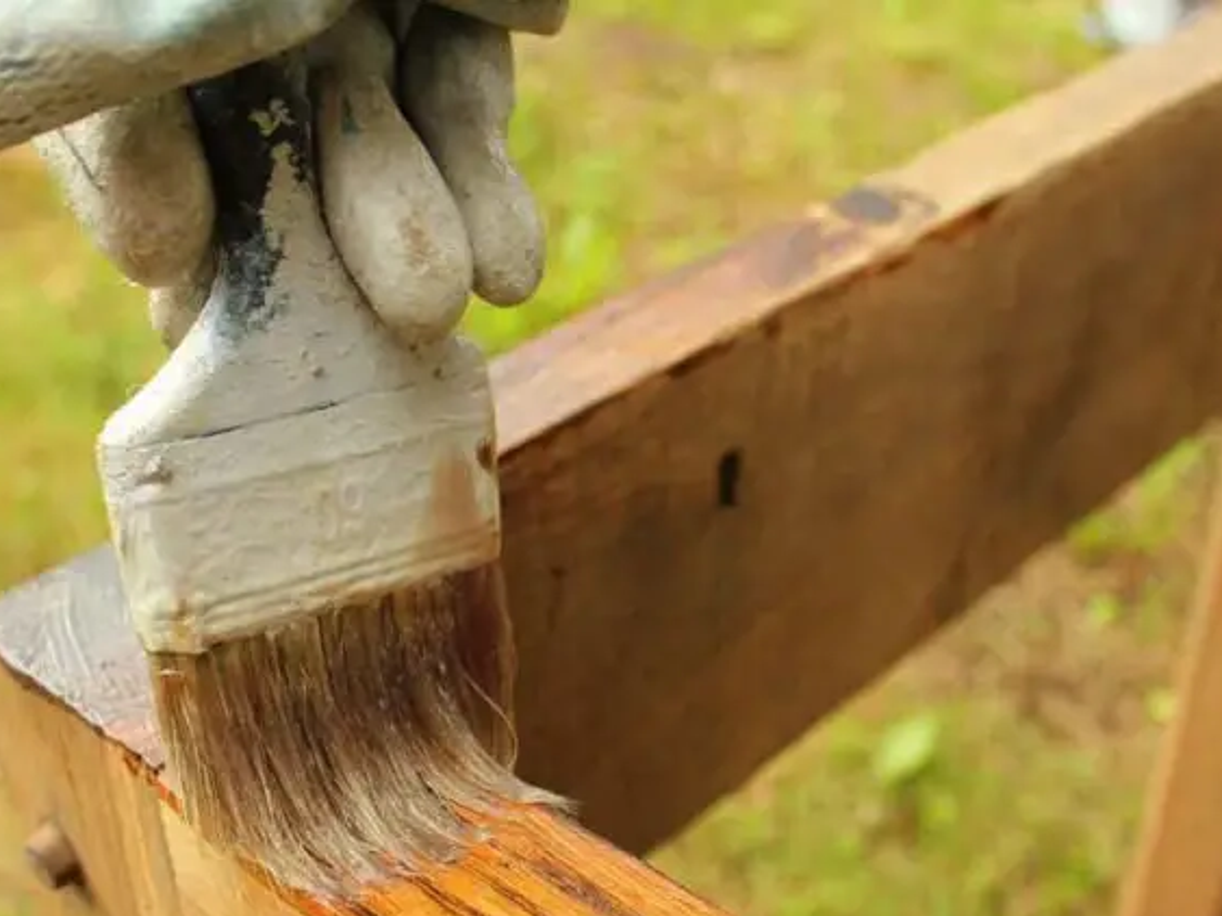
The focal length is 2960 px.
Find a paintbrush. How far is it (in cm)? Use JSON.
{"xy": [313, 532], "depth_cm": 39.8}
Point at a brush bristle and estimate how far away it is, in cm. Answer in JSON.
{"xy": [350, 734], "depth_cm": 42.0}
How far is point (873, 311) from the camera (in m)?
0.553
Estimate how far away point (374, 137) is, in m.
0.381
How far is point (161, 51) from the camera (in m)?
0.352
